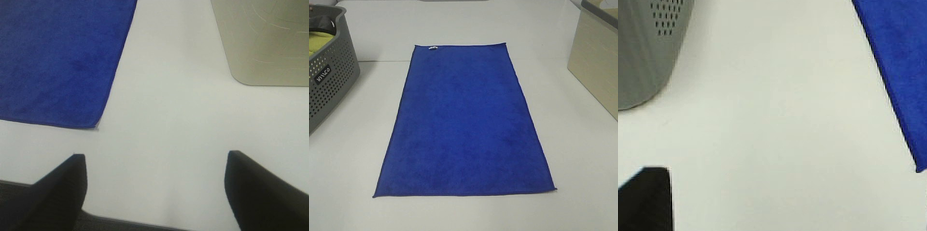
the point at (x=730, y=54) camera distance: 19.0 inches
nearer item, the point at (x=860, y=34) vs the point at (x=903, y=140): The point at (x=903, y=140)
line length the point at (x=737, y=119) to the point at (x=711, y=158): 1.6 inches
